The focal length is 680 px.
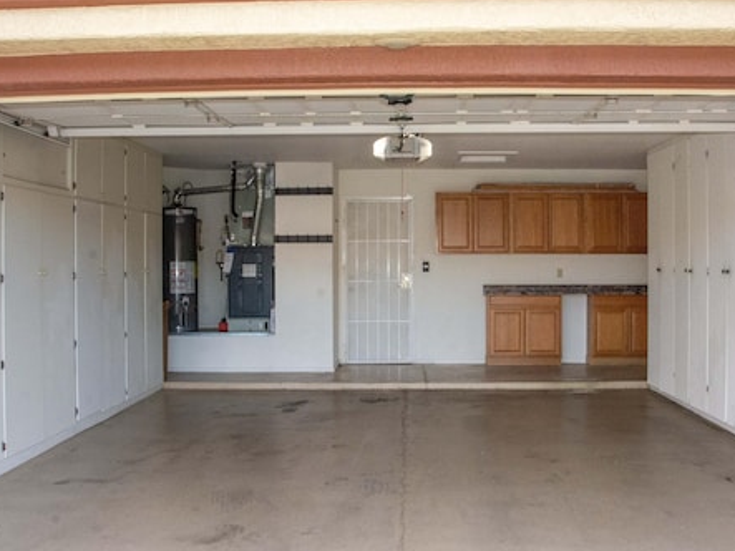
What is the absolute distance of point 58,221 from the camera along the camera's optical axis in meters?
5.56

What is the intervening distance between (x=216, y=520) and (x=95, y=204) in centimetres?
342

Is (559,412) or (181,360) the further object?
(181,360)

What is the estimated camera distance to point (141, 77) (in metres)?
2.84

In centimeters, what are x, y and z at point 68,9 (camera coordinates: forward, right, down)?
(246, -105, -94)

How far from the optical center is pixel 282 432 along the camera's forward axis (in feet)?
19.4

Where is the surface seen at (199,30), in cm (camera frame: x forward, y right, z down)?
(239, -58, -85)

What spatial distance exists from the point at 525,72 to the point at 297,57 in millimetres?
907

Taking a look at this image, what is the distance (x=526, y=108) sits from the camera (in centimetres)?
452

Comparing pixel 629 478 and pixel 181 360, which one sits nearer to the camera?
pixel 629 478

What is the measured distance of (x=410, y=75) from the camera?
2730 millimetres

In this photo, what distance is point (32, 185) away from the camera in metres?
5.17

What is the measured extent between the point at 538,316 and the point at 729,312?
11.5ft

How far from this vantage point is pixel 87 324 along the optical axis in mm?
6032

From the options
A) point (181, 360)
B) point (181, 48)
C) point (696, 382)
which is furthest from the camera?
point (181, 360)

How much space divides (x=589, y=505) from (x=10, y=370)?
3953mm

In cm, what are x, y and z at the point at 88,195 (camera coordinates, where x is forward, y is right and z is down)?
(608, -242, -70)

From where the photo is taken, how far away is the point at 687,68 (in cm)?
265

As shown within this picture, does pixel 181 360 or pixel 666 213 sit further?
pixel 181 360

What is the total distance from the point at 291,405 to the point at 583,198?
186 inches

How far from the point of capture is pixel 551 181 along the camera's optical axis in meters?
9.25

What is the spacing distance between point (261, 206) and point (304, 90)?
6083mm

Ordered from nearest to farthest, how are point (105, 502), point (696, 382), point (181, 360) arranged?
point (105, 502)
point (696, 382)
point (181, 360)
